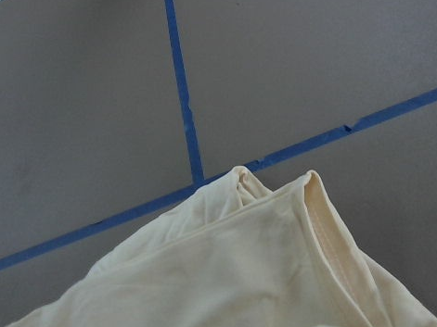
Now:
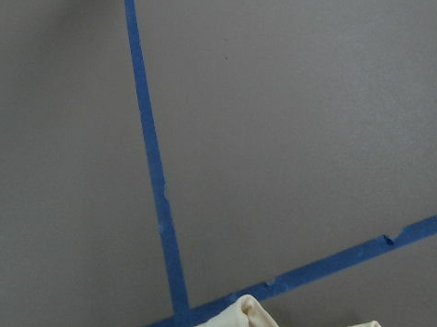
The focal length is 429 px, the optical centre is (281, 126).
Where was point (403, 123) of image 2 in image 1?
[369, 45]
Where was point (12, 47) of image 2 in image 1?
[76, 7]
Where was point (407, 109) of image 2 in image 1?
[374, 34]
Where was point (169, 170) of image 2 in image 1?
[192, 89]
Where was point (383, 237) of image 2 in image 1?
[344, 126]
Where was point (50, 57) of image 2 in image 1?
[105, 12]
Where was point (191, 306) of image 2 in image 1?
[205, 177]
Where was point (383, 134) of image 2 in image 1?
[353, 54]
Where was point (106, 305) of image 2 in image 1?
[147, 179]
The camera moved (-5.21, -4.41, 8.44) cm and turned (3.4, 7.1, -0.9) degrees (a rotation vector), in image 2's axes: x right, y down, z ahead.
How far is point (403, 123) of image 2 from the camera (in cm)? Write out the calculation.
Match in image 1: (369, 45)
Lens distortion: small
Corrected for the turn = (369, 45) rotated by (-3.4, -7.1, 0.9) degrees = (315, 73)
Disparity in x = 315 - 403 = -88 px
Pixels from centre = 315 - 281 = 34 px
Depth = (focal length × move right - pixels from centre × move ahead) / disparity = (429 × (-5.21) - 34 × 8.44) / (-88) = (-2235.09 - 286.96) / (-88) = -2522.05 / (-88) = 28.7 cm
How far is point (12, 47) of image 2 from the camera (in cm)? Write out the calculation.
Match in image 1: (76, 7)
Lens distortion: small
Corrected for the turn = (76, 7) rotated by (-3.4, -7.1, 0.9) degrees = (12, 23)
Disparity in y = 23 - 47 = -24 px
Pixels from centre = 23 - 126 = -103 px
Depth = (focal length × move down - pixels from centre × move ahead) / disparity = (429 × (-4.41) - (-103) × 8.44) / (-24) = (-1891.89 - (-869.32)) / (-24) = -1022.57 / (-24) = 42.6 cm
